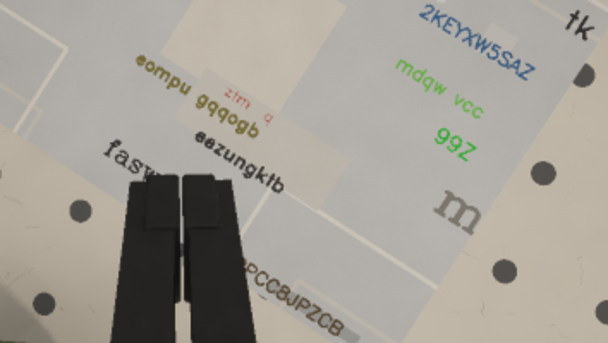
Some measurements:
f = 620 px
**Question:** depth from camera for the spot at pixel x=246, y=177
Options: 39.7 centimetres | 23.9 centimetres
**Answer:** 23.9 centimetres

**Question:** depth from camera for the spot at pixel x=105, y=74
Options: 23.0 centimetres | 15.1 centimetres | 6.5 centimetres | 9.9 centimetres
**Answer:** 23.0 centimetres

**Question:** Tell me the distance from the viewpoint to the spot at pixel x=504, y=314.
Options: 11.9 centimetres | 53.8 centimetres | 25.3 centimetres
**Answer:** 25.3 centimetres

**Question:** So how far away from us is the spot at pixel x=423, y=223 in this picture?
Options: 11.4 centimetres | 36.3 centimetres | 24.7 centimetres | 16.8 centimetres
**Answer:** 24.7 centimetres

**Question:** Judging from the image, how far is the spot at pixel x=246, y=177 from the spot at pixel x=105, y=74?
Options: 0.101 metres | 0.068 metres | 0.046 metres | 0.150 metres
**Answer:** 0.068 metres

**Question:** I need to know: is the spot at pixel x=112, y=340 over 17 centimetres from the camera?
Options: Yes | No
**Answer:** No

